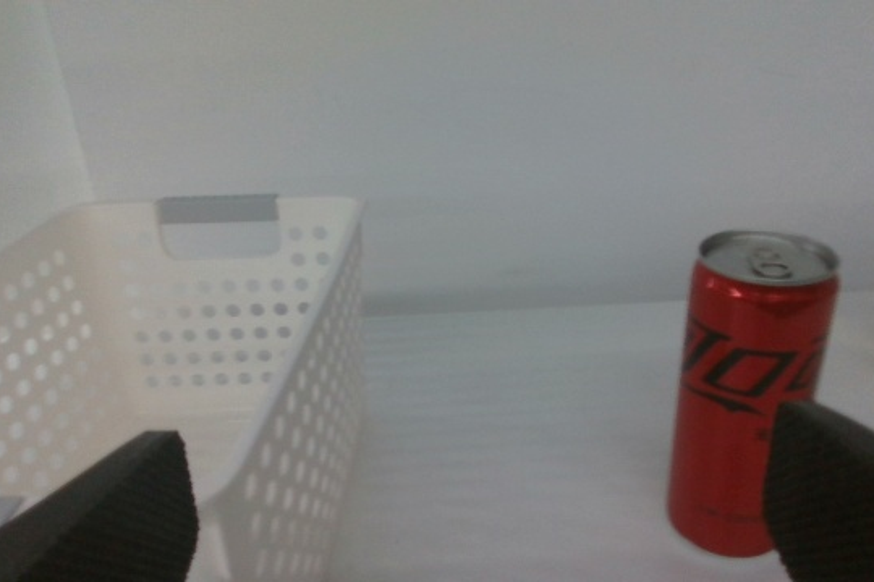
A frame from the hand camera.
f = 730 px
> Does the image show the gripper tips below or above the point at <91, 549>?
The gripper tips appear above the point at <91, 549> in the image.
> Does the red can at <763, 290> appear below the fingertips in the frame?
No.
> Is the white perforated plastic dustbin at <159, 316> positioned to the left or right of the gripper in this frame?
Confirmed: left.
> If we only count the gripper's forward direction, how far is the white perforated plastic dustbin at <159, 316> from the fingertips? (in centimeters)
Still 31.6 centimeters.
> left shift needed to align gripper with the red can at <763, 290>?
No.
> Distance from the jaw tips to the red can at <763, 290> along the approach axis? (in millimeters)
Approximately 161 millimeters.
